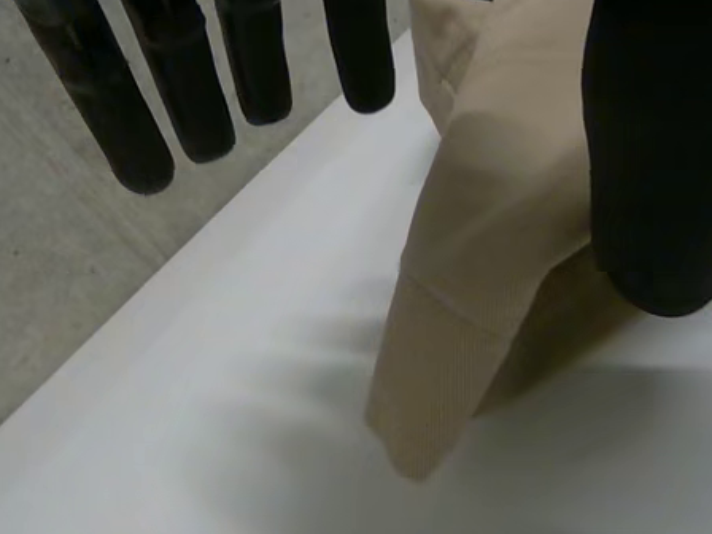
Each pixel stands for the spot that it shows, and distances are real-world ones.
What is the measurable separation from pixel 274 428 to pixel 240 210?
0.333m

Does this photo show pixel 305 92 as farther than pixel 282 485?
Yes

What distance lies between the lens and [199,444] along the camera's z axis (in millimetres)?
224

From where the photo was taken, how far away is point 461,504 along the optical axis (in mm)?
139

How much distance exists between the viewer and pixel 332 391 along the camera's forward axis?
19.7 centimetres

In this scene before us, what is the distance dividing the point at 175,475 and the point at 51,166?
0.368 m

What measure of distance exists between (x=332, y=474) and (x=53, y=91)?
18.01 inches

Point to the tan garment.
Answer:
(475, 231)

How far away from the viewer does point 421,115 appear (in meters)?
0.380

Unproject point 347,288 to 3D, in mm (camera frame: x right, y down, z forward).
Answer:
(-4, 8, 248)

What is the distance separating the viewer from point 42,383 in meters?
0.485

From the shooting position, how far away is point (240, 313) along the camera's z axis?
307 mm

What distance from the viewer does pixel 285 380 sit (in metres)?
0.222

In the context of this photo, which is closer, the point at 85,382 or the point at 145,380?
the point at 145,380

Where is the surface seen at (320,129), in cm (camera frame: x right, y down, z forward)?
(-3.3, -12.8, 57.7)

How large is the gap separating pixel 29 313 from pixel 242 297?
0.832 feet

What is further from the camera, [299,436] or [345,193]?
[345,193]

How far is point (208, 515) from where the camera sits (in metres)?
0.186
